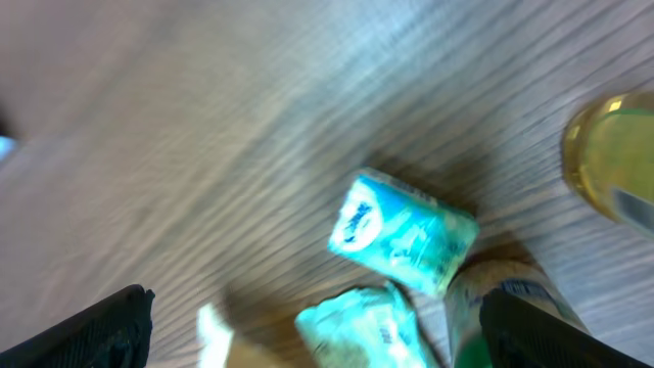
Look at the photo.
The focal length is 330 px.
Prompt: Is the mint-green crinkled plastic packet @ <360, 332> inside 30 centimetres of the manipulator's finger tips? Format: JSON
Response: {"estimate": true}

